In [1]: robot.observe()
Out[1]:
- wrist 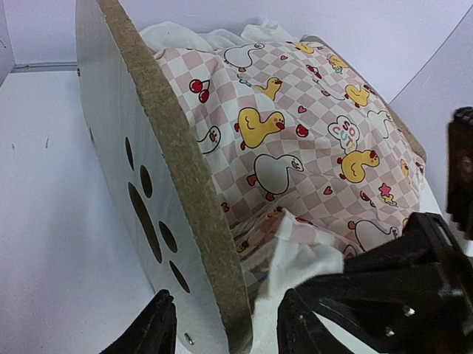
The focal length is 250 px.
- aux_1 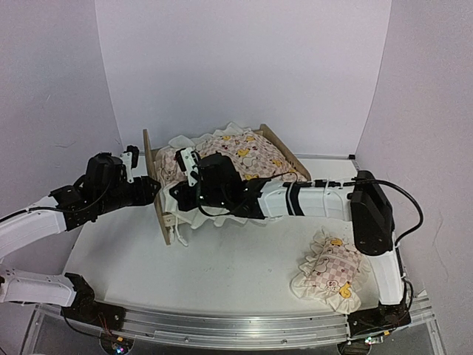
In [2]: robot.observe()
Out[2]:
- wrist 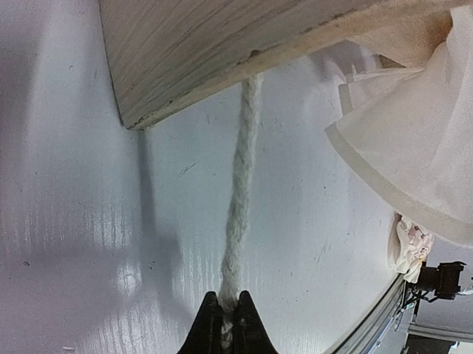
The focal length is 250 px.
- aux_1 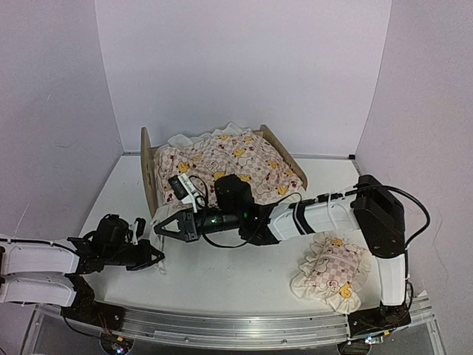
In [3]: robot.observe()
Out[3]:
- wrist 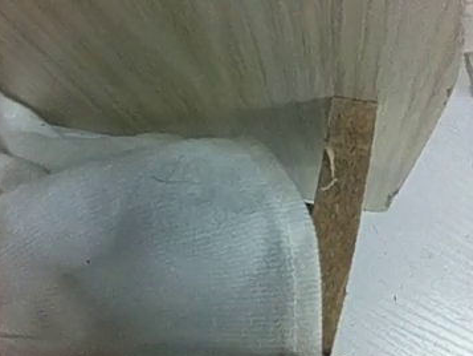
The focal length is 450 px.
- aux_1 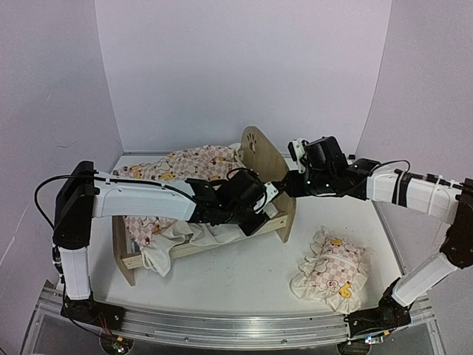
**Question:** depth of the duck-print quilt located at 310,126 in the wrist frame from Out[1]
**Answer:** 24.2 centimetres

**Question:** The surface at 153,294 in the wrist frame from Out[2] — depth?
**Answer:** 10.7 centimetres

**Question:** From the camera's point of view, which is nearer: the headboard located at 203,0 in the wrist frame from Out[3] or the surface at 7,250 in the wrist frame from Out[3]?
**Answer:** The headboard located at 203,0 in the wrist frame from Out[3]

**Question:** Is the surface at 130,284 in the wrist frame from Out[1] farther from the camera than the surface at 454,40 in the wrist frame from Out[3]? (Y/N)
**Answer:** Y

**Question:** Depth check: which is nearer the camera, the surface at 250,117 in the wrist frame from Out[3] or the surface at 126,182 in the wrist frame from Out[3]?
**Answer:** The surface at 126,182 in the wrist frame from Out[3]

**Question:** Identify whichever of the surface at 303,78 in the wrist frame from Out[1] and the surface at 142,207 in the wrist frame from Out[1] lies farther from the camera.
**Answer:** The surface at 303,78 in the wrist frame from Out[1]

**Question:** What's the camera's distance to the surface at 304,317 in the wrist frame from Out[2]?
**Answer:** 18.5 centimetres

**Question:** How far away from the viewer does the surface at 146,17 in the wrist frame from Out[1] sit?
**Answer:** 40.7 centimetres

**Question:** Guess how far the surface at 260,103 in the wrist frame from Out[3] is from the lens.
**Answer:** 13.3 centimetres

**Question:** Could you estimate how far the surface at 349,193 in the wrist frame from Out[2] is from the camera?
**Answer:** 24.0 centimetres

